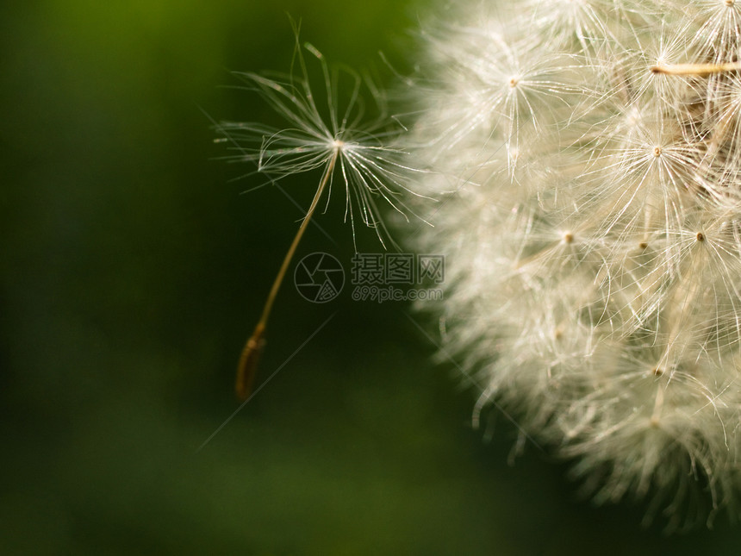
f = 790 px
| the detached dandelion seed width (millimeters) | 9 |
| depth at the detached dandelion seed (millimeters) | 36 |
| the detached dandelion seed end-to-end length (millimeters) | 16 |
